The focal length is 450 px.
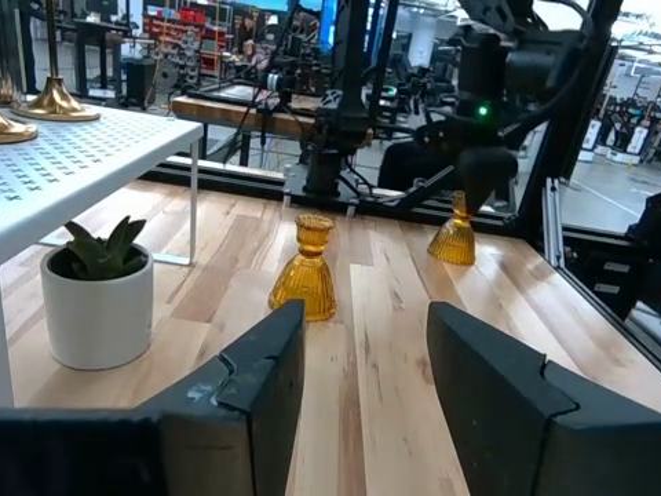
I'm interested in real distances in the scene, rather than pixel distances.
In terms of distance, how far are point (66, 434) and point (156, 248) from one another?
0.538 m

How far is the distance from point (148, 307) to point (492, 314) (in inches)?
15.00

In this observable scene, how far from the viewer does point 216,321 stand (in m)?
0.412

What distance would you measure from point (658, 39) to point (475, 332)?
13.789ft

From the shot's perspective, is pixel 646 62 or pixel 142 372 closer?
pixel 142 372

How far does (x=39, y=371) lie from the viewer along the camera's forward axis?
0.320 meters

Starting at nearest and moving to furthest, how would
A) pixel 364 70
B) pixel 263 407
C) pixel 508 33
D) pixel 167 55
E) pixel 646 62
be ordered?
pixel 263 407 → pixel 508 33 → pixel 364 70 → pixel 167 55 → pixel 646 62

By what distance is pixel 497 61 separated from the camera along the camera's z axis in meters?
0.507

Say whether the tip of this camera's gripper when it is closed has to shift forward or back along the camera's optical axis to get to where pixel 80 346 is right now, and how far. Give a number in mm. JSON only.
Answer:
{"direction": "forward", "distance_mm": 214}

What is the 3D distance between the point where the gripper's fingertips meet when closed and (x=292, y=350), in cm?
3.1

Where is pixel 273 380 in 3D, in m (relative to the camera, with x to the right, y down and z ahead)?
(-0.009, 0.021, 0.070)

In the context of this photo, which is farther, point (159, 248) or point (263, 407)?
point (159, 248)

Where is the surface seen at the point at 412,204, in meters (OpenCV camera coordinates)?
(0.148, -0.078, 0.807)

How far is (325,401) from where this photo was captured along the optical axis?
0.339m

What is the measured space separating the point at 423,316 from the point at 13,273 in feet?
1.380

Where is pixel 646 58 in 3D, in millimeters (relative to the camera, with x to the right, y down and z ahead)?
(2331, -1398, 3262)

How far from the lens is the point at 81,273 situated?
32.5 centimetres

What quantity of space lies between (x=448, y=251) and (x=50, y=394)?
51.8 cm

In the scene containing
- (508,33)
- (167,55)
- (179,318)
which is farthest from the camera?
(167,55)

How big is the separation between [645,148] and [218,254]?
378.1cm

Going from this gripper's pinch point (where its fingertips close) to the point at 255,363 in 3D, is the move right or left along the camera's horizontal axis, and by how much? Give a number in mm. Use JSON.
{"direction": "left", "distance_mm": 23}

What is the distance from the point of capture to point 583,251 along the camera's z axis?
2.723 feet

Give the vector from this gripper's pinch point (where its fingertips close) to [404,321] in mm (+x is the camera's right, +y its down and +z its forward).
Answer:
(68, 58, 365)

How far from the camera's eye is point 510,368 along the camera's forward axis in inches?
2.80

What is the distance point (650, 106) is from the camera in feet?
10.743

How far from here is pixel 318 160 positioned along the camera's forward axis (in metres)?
0.738
